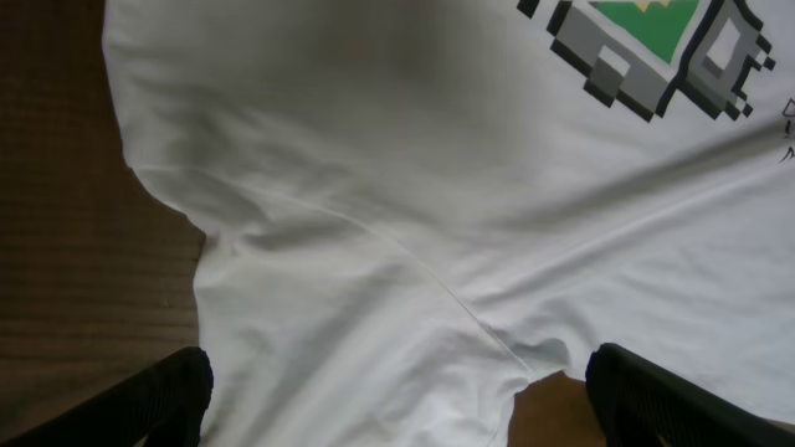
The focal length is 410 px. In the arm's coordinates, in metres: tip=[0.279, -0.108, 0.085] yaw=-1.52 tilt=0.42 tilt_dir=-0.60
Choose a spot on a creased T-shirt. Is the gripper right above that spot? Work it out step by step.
Creased T-shirt: pixel (478, 178)
Spot straight below the gripper: (346, 273)
Offset right in the image ≈ 0.062 m
Offset up in the image ≈ 0.043 m
Image right, in the arm's axes = (cos(yaw), sin(yaw)) = (cos(-1.52), sin(-1.52)) = (0.051, -0.999)
Image up, in the arm's axes = (-sin(yaw), cos(yaw)) = (0.999, 0.051)
Move = offset right × image right + offset up × image up = 0.062 × (0.051, -0.999) + 0.043 × (0.999, 0.051) = (0.046, -0.060) m
Goal = tip + move = (0.279, -0.108) + (0.046, -0.060) = (0.325, -0.168) m
Length of the move = √(0.046² + (-0.060)²) = 0.076 m
Lined up (within 0.02 m)? 0.076 ≥ 0.02, so no
